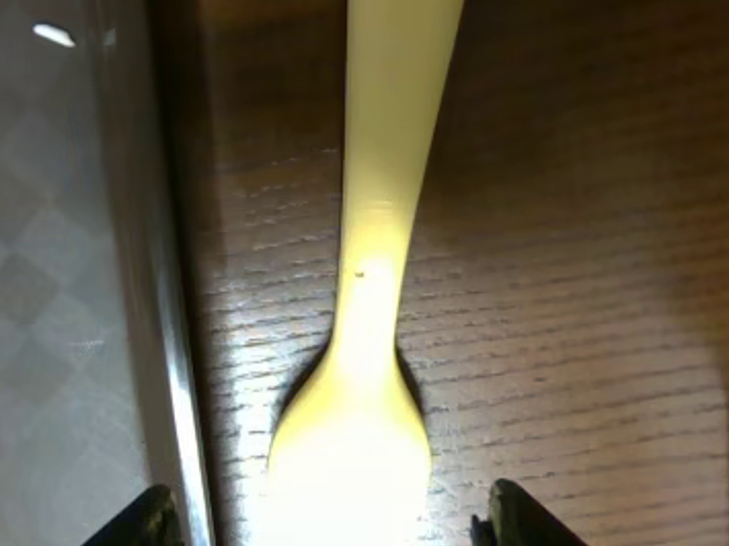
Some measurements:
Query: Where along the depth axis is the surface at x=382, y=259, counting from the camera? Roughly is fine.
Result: 13 centimeters
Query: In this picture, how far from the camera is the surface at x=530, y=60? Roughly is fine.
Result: 13 centimeters
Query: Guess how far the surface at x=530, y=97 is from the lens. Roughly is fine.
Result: 13 centimeters
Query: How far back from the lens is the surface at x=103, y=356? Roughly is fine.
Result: 13 centimeters
